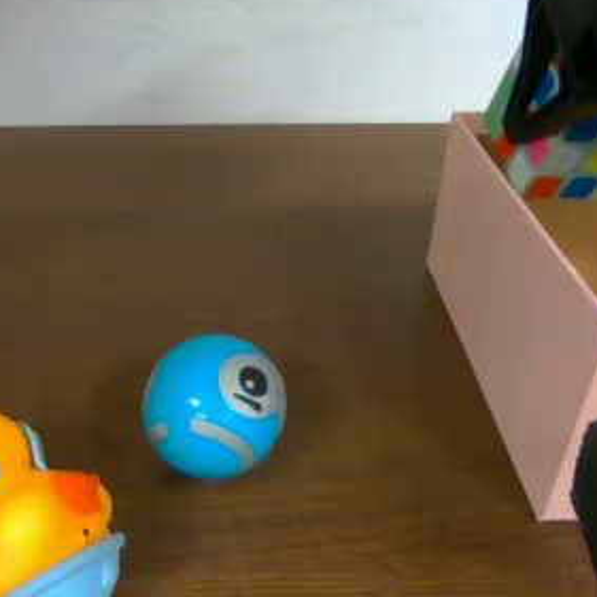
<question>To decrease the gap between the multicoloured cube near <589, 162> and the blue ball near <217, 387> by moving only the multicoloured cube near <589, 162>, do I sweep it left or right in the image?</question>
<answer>left</answer>
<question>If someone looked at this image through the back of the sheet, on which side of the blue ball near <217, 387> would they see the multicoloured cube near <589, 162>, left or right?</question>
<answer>left</answer>
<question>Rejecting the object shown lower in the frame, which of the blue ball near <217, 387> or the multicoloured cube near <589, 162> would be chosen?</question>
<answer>the multicoloured cube</answer>
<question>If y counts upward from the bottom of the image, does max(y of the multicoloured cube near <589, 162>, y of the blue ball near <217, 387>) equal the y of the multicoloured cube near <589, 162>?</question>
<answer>yes</answer>
